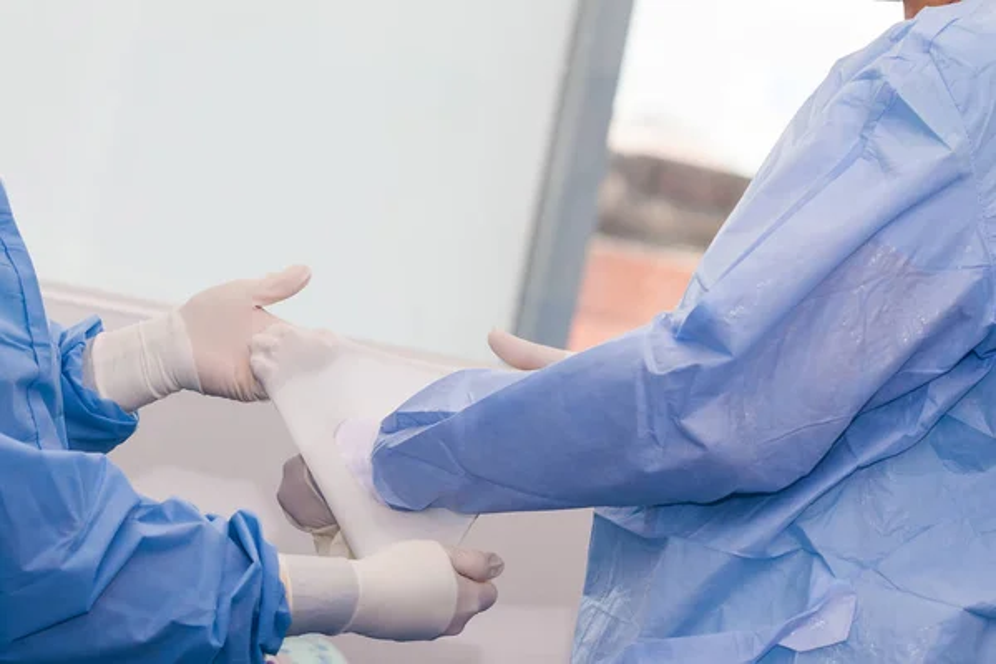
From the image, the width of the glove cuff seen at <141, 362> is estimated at 9 centimeters.
